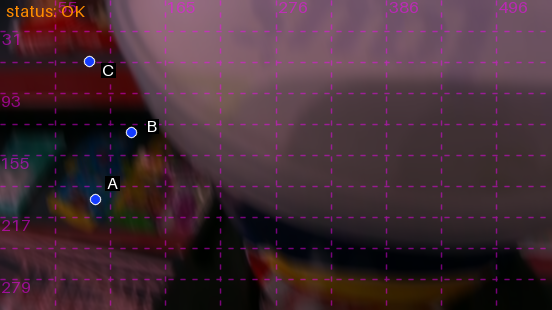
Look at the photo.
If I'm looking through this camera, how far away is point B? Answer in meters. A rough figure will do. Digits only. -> 0.91
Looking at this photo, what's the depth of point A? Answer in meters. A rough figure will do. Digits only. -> 0.81
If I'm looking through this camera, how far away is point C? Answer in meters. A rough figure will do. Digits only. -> 0.45
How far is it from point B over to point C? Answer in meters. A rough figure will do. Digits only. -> 0.48
